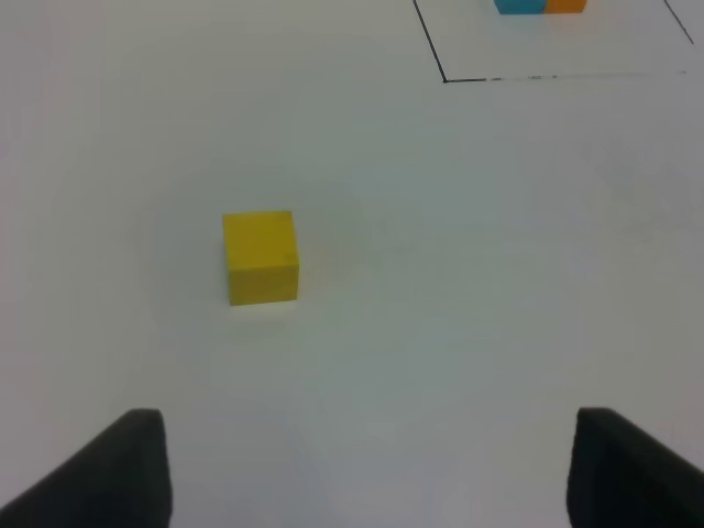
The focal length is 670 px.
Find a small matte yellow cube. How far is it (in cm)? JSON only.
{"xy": [260, 239], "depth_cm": 36.9}
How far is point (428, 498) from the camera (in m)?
0.337
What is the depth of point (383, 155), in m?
0.474
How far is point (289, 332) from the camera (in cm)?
38.2
